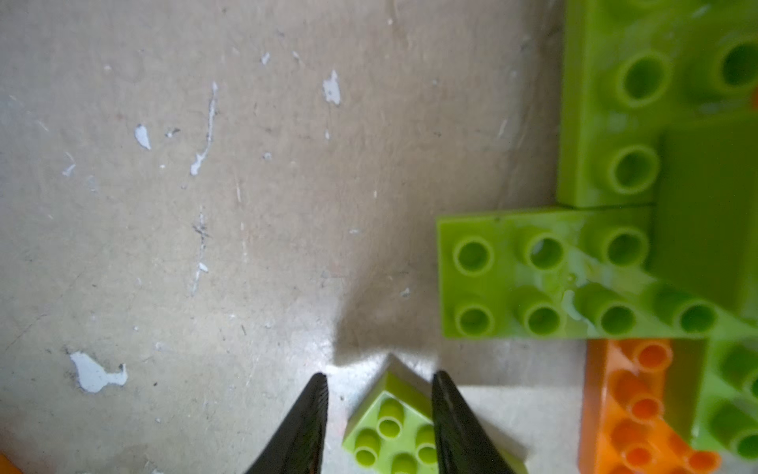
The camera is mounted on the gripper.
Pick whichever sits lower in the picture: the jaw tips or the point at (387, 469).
The point at (387, 469).

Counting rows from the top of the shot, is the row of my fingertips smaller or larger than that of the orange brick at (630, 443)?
Smaller.

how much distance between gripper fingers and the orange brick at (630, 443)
8.0 centimetres.

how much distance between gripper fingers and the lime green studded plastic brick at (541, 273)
6.5 centimetres.

